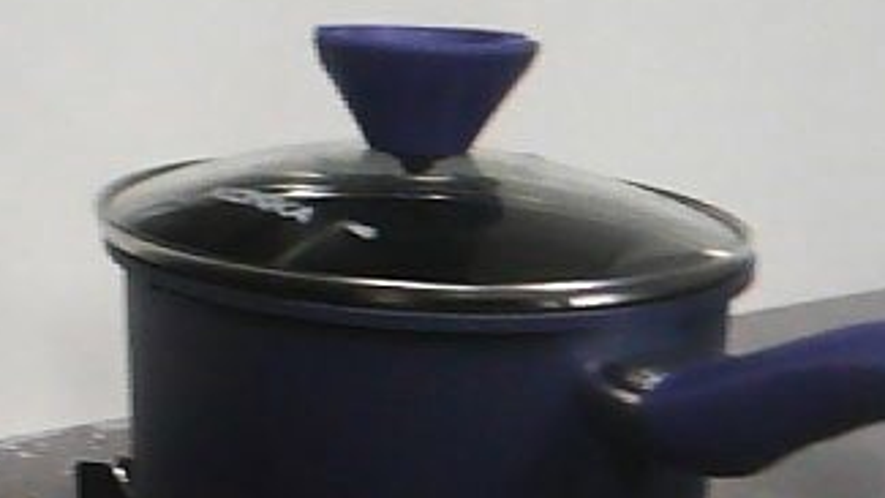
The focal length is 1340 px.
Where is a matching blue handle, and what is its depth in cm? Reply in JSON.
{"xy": [420, 85], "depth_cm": 32.7}
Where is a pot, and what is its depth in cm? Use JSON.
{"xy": [437, 398], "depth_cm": 29.3}
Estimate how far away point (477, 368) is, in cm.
29.0
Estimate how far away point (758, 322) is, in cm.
80.1
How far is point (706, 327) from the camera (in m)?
0.311
